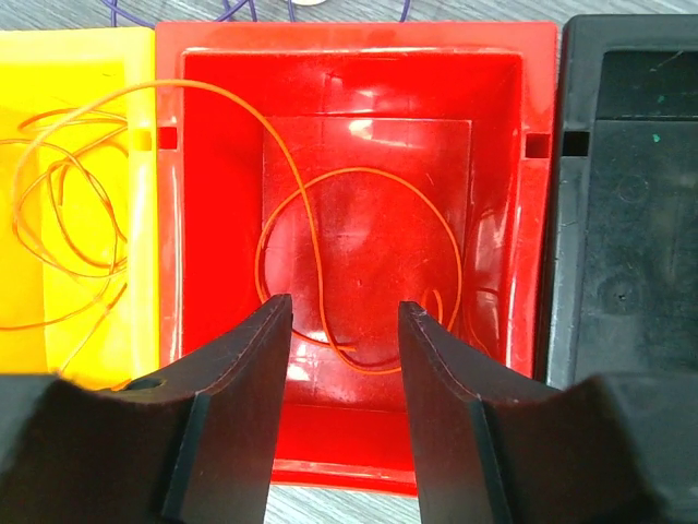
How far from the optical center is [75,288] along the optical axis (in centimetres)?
22.5

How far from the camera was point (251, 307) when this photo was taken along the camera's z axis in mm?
205

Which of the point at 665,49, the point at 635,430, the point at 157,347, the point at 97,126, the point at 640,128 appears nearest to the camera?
the point at 635,430

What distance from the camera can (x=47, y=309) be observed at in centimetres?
22.8

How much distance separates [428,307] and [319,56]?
12.4 centimetres

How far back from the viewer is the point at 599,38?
4.55 inches

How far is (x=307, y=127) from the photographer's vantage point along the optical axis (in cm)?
20.4

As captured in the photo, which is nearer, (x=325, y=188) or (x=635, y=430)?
(x=635, y=430)

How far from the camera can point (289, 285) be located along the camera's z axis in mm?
212

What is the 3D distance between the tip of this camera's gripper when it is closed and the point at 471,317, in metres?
0.063

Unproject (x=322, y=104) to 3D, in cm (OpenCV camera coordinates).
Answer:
(-1.2, -6.7, 18.2)

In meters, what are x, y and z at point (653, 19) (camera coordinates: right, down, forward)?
(0.081, -0.065, 0.114)

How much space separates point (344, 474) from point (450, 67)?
0.515 ft

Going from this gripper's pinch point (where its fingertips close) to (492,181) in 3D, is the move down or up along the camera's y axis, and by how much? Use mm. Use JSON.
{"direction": "up", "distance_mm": 46}

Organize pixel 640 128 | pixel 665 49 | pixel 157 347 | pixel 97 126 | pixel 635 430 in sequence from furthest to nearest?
pixel 97 126
pixel 640 128
pixel 157 347
pixel 665 49
pixel 635 430

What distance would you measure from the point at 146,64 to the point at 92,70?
0.083ft

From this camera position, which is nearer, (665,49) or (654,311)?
(665,49)

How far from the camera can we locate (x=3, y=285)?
0.209 meters

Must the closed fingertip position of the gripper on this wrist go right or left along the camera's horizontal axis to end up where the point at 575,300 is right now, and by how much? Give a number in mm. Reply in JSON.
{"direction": "right", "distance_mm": 67}

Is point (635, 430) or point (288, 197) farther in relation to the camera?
point (288, 197)

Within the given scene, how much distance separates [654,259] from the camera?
189 mm

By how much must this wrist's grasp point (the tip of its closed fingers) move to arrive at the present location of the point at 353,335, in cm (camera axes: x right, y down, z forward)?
(0.4, 1.9, 6.2)

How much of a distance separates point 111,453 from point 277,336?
8.0 centimetres

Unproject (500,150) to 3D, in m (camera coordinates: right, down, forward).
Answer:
(0.049, -0.037, 0.140)

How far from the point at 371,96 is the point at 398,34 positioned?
0.045 m

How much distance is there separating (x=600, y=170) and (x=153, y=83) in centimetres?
18.2

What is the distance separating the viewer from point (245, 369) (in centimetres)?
8.8
